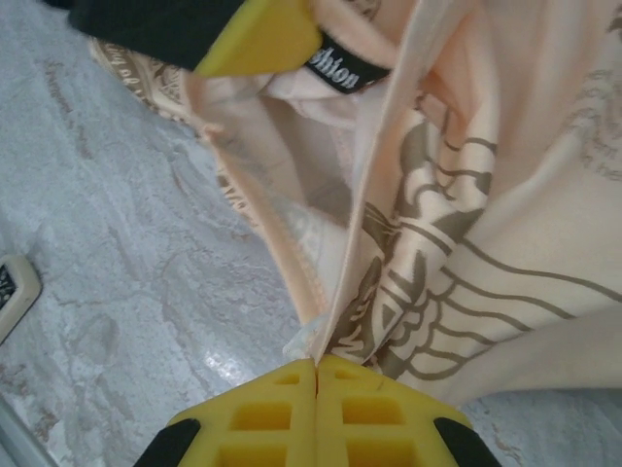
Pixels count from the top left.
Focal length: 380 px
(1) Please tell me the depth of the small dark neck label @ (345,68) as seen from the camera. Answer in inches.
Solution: Looks like 5.0in.
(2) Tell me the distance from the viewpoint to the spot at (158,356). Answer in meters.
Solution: Maybe 0.211m.
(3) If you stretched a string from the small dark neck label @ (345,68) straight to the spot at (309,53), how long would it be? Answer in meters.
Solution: About 0.013m apart.
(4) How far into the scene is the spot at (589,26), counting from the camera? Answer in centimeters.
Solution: About 12.7cm from the camera.
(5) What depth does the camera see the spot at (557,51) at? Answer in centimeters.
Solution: About 12.8cm from the camera.
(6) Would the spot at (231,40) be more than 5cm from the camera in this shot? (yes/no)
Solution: yes
